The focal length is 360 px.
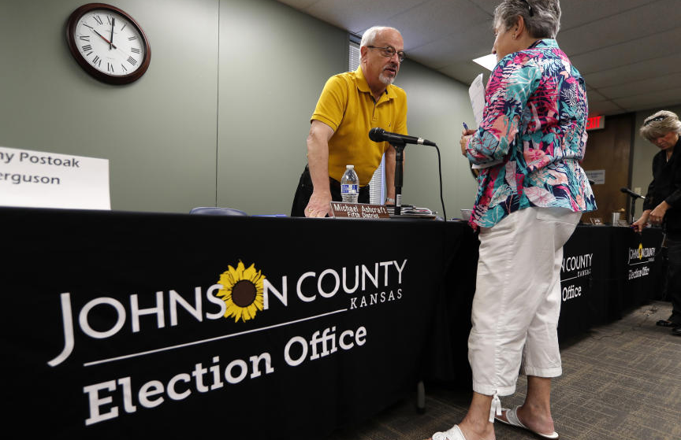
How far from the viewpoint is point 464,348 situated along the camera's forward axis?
1414 mm

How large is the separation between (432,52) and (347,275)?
11.8 ft

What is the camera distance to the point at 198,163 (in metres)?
2.63

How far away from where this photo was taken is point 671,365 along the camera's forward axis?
6.22 feet

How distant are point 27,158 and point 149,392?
0.47 metres

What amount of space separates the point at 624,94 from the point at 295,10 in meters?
4.56

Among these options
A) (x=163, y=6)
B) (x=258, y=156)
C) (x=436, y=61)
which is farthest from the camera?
(x=436, y=61)

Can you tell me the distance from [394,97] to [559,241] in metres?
0.99

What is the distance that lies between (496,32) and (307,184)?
95cm

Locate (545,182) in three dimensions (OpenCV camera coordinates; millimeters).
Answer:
(574, -106, 1043)

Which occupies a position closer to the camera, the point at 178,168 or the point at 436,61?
the point at 178,168

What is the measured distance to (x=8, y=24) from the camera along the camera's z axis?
1907 mm

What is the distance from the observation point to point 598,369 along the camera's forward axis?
1.82 meters

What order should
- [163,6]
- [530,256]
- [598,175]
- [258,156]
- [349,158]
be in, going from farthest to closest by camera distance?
[598,175] > [258,156] > [163,6] > [349,158] > [530,256]

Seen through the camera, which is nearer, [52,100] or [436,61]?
[52,100]

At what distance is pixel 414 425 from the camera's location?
1245 mm

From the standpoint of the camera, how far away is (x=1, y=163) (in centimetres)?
56

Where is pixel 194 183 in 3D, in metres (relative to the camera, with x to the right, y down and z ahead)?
(-1.08, -0.27, 2.63)

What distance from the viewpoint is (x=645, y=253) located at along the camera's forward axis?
9.97 feet

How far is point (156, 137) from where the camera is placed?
2.45m

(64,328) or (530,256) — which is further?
(530,256)

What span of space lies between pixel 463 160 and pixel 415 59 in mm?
1480

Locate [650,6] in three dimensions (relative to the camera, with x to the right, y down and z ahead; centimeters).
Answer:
(246, -170, 300)
